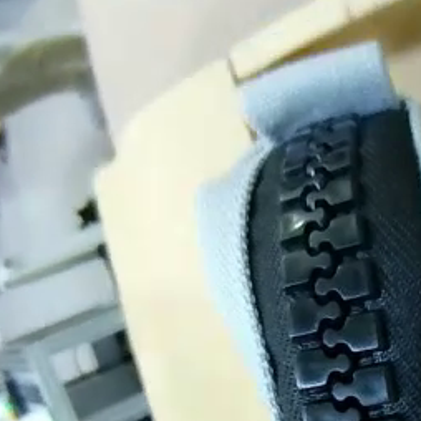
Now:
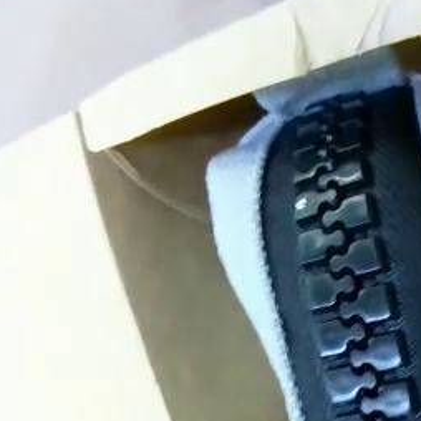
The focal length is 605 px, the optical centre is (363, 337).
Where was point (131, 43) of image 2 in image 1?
[253, 28]
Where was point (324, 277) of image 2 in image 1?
moved
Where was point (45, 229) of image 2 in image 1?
[206, 136]
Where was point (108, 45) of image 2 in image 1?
[236, 31]
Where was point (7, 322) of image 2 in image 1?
[170, 213]
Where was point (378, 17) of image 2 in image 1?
out of view
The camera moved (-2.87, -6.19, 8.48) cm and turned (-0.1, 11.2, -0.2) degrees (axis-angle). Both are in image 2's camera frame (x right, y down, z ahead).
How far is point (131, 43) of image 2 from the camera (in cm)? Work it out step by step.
Same point in image 1: (253, 28)
Lens distortion: too large to triangulate
Depth by eye ~ 23.0 cm
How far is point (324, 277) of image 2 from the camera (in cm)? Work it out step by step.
Same point in image 1: it moved, so can't triangulate
Depth by eye ~ 10.4 cm
